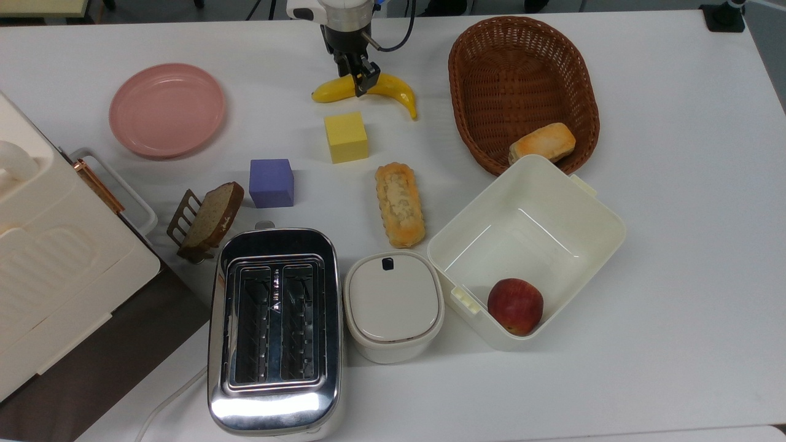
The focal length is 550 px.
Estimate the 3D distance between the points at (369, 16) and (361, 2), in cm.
3.9
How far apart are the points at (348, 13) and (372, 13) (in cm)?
5.0
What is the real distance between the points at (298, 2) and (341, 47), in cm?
9.7
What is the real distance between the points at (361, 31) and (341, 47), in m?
0.043
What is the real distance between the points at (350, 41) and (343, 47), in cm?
1.8
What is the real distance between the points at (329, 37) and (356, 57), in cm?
5.5
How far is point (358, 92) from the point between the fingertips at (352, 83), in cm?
3.4
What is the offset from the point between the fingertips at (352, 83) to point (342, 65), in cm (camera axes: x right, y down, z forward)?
-1.8, -2.8, -1.5
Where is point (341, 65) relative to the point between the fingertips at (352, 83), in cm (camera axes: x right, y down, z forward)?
-2.0, -2.8, -1.8
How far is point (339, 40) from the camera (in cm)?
86.1
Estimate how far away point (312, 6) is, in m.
0.809
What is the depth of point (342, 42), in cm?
86.6
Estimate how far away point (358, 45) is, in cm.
87.7
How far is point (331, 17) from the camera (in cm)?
81.4
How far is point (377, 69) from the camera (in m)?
0.907
